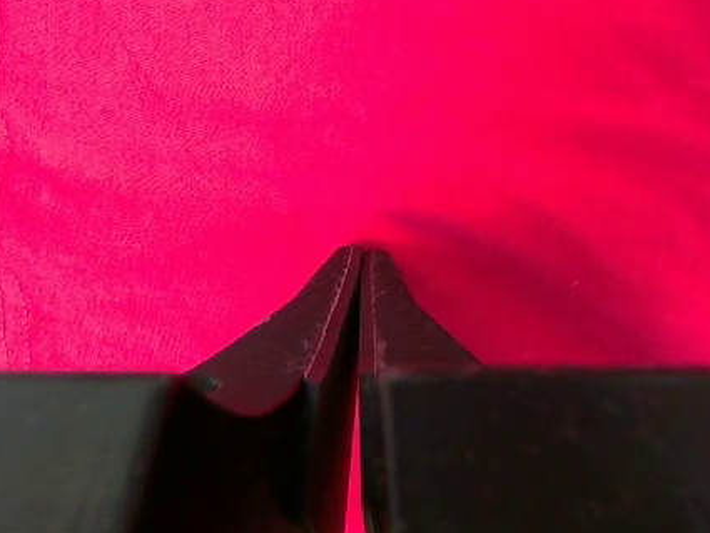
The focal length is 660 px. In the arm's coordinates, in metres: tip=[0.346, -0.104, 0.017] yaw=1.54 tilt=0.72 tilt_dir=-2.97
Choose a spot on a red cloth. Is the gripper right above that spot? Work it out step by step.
Red cloth: at (573, 42)
Where the gripper would land: (362, 261)
Gap right in the image ≈ 0.044 m
Gap up in the image ≈ 0.048 m
Image right, in the arm's axes = (cos(yaw), sin(yaw)) = (cos(1.54), sin(1.54)) = (0.031, 1.000)
Image up, in the arm's axes = (-sin(yaw), cos(yaw)) = (-1.000, 0.031)
Move = gap right × image right + gap up × image up = 0.044 × (0.031, 1.000) + 0.048 × (-1.000, 0.031) = (-0.047, 0.045) m
Target = tip + move = (0.346, -0.104) + (-0.047, 0.045) = (0.299, -0.059) m
Distance to move = √((-0.047)² + 0.045²) = 0.065 m
Lined up (within 0.02 m)? 0.065 ≥ 0.02, so no
